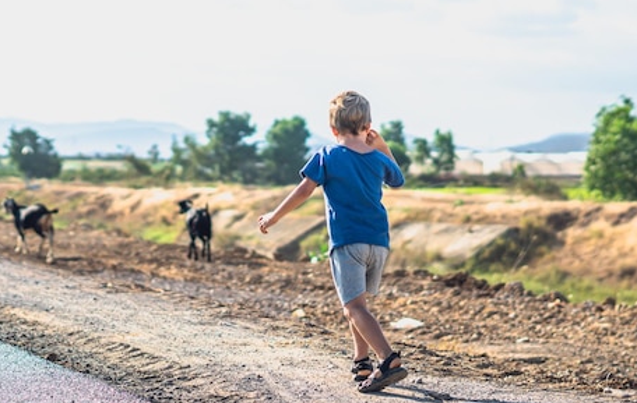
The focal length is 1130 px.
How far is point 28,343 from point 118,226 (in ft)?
126

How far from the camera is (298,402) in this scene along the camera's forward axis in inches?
321

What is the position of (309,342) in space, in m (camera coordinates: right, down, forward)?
(-0.09, 1.41, 11.36)

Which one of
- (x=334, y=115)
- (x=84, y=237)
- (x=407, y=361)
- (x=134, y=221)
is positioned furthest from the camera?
(x=134, y=221)

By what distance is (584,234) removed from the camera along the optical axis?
31.0 meters

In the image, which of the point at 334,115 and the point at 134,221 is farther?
the point at 134,221

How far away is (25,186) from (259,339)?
61536 mm

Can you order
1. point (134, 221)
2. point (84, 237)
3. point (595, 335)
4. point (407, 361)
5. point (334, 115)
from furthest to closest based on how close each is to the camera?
point (134, 221)
point (84, 237)
point (595, 335)
point (407, 361)
point (334, 115)

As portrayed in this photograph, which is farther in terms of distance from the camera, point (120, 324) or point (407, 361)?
point (120, 324)

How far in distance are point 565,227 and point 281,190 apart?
15.9 meters

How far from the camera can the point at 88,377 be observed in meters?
8.99

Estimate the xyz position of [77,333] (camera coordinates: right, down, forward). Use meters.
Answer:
(-2.47, 1.36, 11.65)

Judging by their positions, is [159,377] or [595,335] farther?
[595,335]

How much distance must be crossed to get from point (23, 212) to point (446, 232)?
39.3 feet

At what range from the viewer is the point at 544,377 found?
10.5 m

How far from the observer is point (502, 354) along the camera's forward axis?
13538 mm

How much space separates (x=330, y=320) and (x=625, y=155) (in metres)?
45.4

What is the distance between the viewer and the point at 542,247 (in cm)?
3095

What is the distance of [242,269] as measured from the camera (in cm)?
2741

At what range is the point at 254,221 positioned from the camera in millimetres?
40574

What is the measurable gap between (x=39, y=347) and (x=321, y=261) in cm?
2025

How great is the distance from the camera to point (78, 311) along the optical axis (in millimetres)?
13735

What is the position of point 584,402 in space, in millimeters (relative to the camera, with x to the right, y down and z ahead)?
(2060, 1557, 8807)
